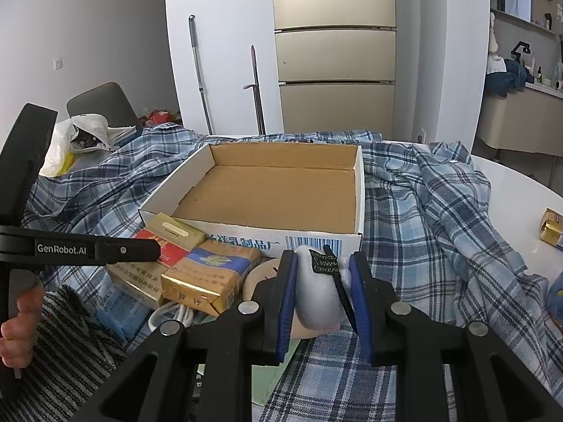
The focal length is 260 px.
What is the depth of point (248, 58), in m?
1.486
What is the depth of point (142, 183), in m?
0.356
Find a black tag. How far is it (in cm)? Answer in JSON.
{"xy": [322, 263], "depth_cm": 11.2}
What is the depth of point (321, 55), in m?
1.013
